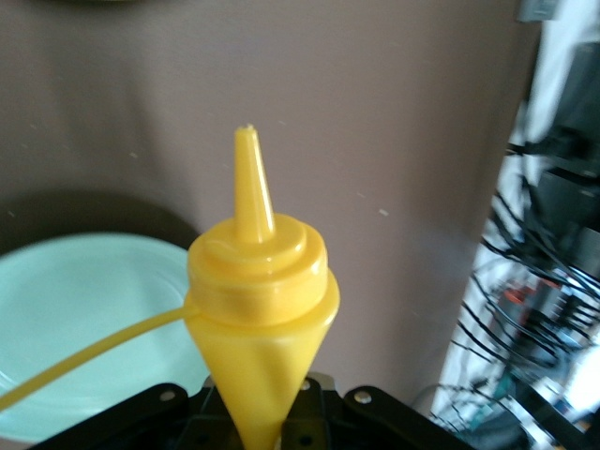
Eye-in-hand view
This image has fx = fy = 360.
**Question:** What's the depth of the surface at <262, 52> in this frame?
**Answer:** 0.235 metres

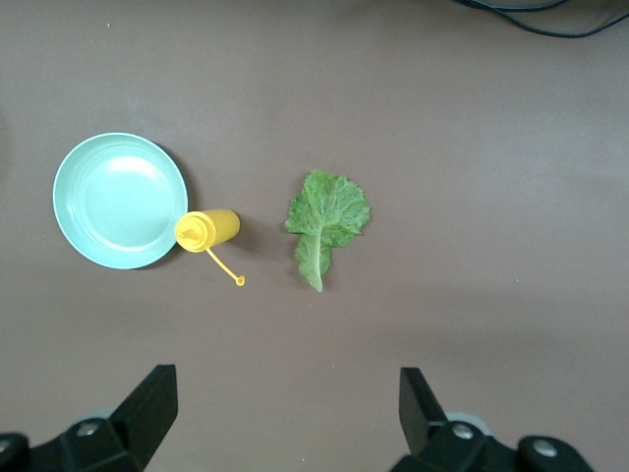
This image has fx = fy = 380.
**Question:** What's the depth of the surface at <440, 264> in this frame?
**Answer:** 0.579 metres

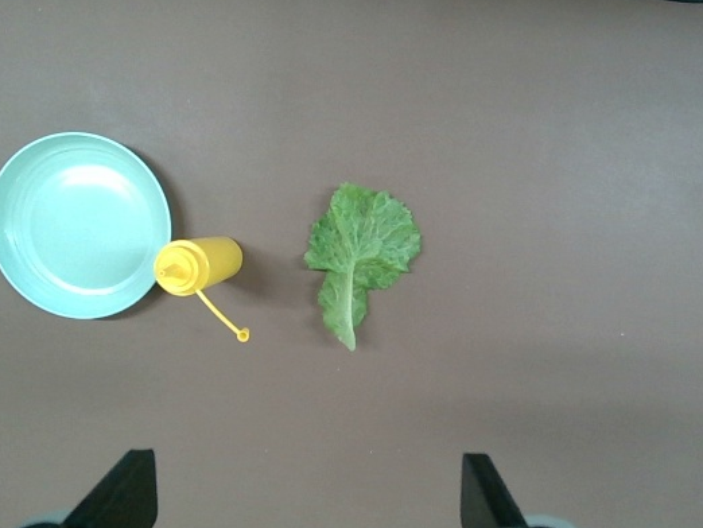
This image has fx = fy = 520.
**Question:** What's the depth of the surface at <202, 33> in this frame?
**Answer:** 0.556 metres

